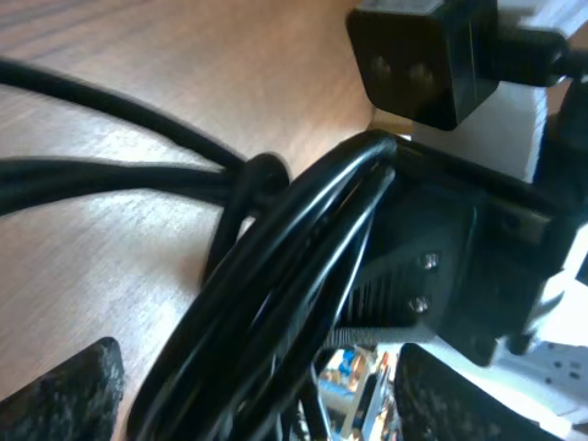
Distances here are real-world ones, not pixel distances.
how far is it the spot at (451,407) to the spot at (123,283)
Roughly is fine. 11 in
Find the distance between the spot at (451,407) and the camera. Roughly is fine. 3 in
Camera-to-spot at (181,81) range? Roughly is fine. 13 in
